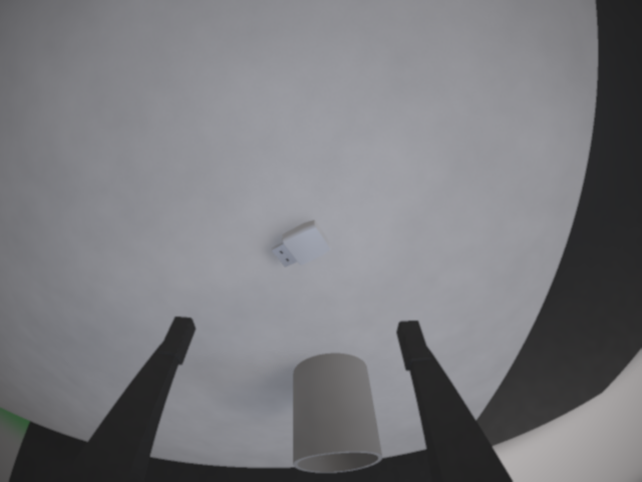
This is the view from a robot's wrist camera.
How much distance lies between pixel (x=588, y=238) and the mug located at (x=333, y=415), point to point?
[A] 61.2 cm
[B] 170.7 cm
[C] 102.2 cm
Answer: [B] 170.7 cm
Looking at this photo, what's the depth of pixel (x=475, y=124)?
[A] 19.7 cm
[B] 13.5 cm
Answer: [B] 13.5 cm
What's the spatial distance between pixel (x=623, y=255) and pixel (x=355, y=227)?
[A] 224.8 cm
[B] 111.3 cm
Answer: [A] 224.8 cm
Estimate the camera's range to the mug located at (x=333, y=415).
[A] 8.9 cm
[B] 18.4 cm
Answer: [B] 18.4 cm
